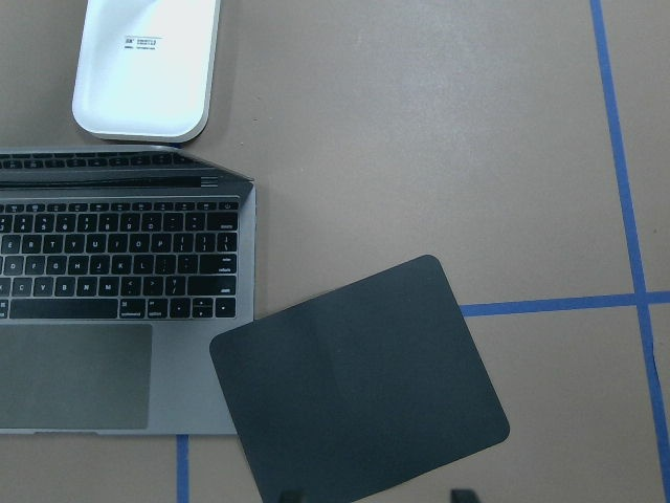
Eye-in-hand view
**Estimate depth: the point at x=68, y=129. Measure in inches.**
17.6

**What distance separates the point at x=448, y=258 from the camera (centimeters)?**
41.8

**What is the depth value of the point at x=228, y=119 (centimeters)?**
44.4

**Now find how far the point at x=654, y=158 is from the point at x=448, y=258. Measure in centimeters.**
20.5

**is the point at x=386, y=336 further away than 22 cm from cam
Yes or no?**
Yes

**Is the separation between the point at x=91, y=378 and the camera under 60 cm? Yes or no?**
Yes

